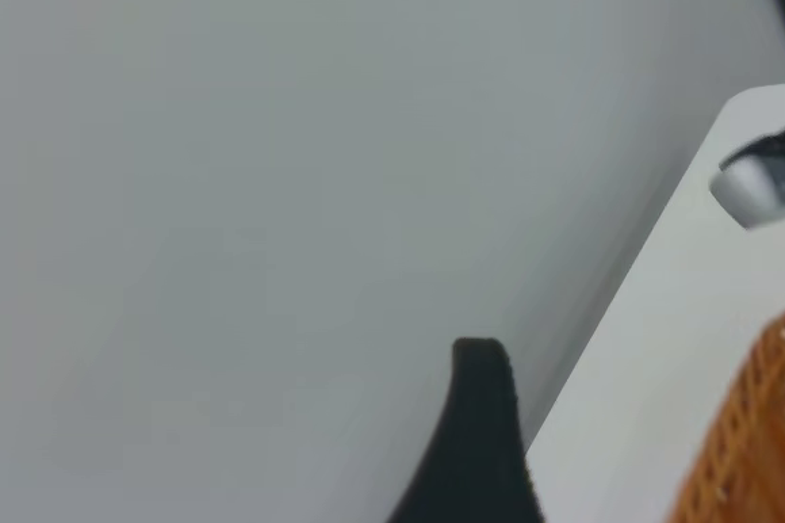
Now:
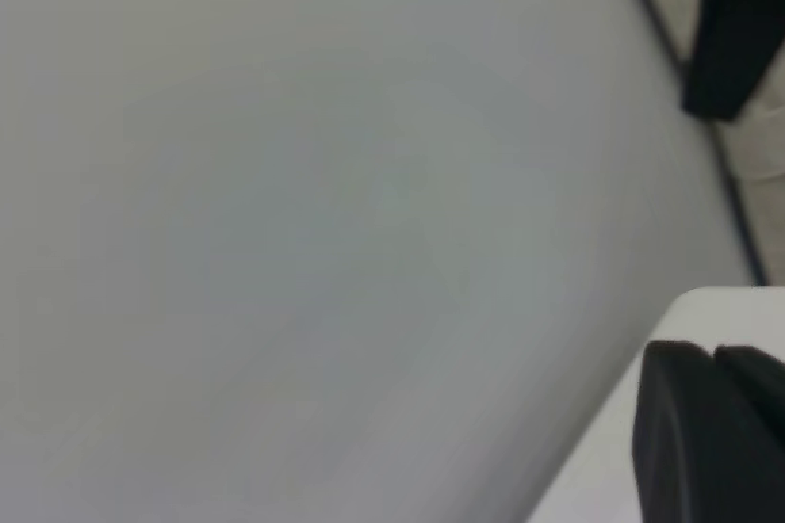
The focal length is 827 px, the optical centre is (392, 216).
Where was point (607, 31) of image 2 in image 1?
out of view
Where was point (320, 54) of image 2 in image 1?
out of view
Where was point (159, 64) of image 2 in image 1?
out of view
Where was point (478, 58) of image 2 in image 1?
out of view
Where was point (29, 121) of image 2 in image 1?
out of view
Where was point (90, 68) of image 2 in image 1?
out of view
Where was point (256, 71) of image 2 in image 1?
out of view
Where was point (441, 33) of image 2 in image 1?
out of view
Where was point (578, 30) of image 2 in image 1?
out of view
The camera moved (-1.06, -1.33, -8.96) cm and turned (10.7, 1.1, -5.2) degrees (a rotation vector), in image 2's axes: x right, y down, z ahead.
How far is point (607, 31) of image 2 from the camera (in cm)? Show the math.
Match in image 1: out of view, so can't triangulate
Depth by eye: about 75.5 cm
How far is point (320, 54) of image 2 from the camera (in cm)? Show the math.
Match in image 1: out of view, so can't triangulate
Depth by eye: about 56.2 cm
